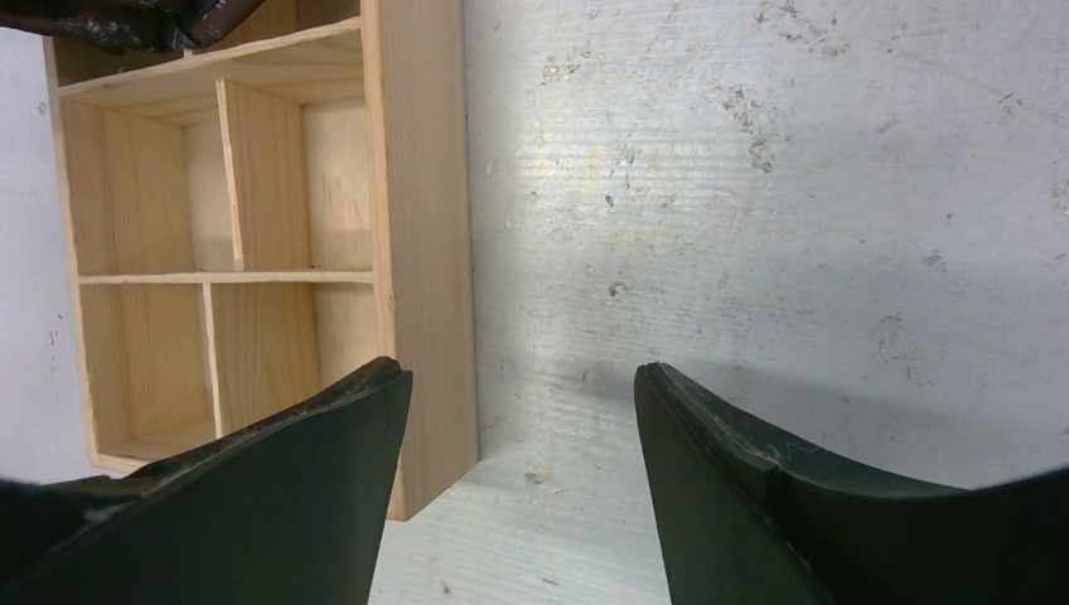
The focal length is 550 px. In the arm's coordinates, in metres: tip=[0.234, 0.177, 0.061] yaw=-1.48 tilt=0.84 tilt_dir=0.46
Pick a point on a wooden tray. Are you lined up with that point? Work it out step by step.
Wooden tray: pixel (261, 154)
Going straight down, the gripper lands at: (579, 336)
Gap right in the picture ≈ -0.123 m
Gap up in the picture ≈ 0.069 m
Picture right, in the arm's axes = (cos(yaw), sin(yaw)) = (cos(-1.48), sin(-1.48)) = (0.091, -0.996)
Picture up, in the arm's axes = (-sin(yaw), cos(yaw)) = (0.996, 0.091)
Move = gap right × picture right + gap up × picture up = -0.123 × (0.091, -0.996) + 0.069 × (0.996, 0.091) = (0.058, 0.129) m
Target = tip + move = (0.234, 0.177) + (0.058, 0.129) = (0.292, 0.306) m
Distance to move = √(0.058² + 0.129²) = 0.141 m
Lined up (within 0.02 m)? 0.141 ≥ 0.02, so no
